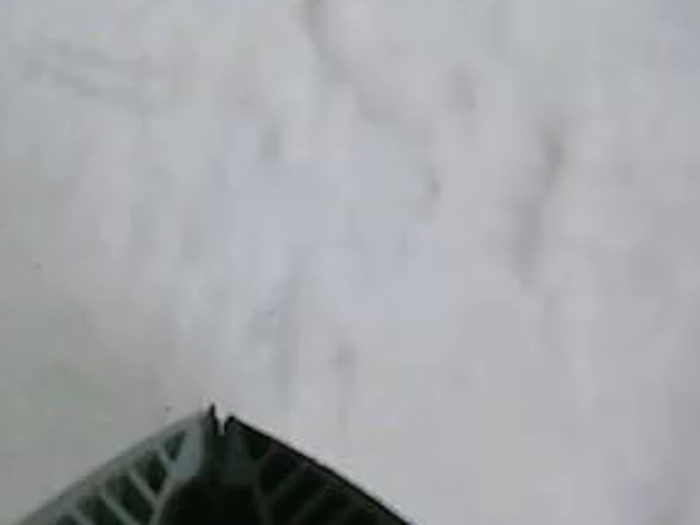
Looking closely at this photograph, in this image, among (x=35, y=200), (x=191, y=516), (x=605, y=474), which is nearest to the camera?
(x=191, y=516)

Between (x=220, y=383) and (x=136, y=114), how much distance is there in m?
0.047

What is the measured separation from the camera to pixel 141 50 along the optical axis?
0.603 feet

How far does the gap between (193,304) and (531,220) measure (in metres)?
0.053

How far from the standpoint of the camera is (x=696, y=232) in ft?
0.534

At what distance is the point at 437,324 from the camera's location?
16.6 centimetres

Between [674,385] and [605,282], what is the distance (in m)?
0.017

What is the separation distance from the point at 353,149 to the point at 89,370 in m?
0.054

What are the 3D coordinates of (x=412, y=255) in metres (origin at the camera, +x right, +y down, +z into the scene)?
(0.009, -0.001, 0.169)

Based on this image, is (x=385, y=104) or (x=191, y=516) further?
(x=385, y=104)

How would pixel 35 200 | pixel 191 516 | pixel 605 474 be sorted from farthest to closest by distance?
pixel 35 200, pixel 605 474, pixel 191 516

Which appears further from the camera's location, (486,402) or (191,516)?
(486,402)

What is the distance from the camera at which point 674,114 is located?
0.167 metres

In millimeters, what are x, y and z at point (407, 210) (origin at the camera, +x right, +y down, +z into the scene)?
(9, -8, 170)

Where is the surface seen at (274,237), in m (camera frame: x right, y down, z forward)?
(-0.012, -0.004, 0.173)

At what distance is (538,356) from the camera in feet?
0.534

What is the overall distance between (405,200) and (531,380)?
0.106 ft

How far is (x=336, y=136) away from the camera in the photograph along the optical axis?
175 mm

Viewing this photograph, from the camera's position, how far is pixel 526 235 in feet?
0.547

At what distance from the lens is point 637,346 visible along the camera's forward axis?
0.161m

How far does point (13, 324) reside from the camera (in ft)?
0.581

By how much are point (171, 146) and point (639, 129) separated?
0.072 m
